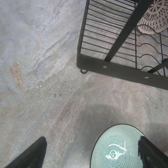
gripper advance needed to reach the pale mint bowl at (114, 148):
2.5 inches.
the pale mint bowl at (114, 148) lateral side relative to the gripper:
Right.
